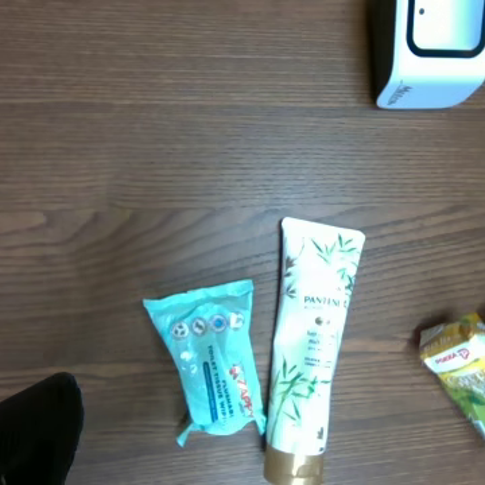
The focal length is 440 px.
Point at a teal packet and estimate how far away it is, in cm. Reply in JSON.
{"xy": [201, 317], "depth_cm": 34.4}
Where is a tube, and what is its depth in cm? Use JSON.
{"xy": [321, 247], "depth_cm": 37.4}
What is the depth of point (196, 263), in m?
0.371
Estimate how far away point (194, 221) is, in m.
0.372
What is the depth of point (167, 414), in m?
0.362
